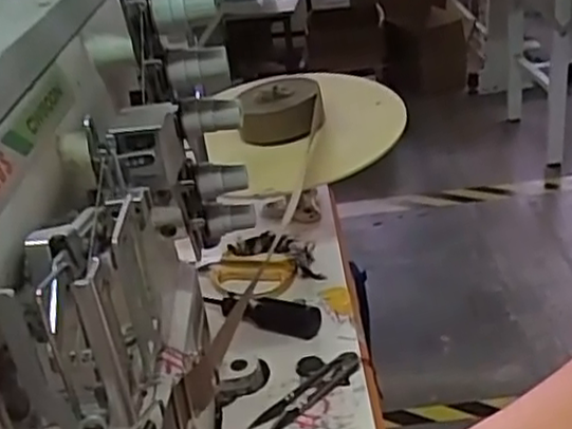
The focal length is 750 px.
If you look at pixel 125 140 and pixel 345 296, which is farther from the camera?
pixel 345 296

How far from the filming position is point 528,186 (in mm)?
2486

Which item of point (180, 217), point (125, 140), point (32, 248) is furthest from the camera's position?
point (180, 217)

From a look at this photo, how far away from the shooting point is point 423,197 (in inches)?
90.63

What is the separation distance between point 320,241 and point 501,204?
1699 mm

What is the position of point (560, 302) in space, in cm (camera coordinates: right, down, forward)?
(66.5, 21.3, 179.1)

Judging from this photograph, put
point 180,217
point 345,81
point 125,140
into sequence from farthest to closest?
point 345,81 > point 180,217 > point 125,140

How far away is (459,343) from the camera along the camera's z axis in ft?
5.708

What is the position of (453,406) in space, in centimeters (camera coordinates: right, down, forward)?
(35.2, 40.4, 156.5)

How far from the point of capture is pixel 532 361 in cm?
167.9

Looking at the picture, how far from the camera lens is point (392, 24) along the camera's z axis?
100.66 inches

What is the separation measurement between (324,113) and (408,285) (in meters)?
1.256

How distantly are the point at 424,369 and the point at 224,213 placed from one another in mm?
1278

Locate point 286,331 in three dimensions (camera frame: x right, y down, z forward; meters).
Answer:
(0.000, 0.096, 0.616)

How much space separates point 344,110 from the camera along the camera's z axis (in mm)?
759

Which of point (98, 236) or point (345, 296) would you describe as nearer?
point (98, 236)

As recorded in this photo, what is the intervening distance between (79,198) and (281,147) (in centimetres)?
42.3

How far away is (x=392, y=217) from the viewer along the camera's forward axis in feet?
7.276

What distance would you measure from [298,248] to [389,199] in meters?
1.566

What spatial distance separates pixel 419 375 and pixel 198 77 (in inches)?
53.38

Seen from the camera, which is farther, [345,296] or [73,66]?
[345,296]

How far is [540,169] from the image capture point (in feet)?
8.431

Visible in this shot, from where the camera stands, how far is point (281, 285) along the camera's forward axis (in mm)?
677
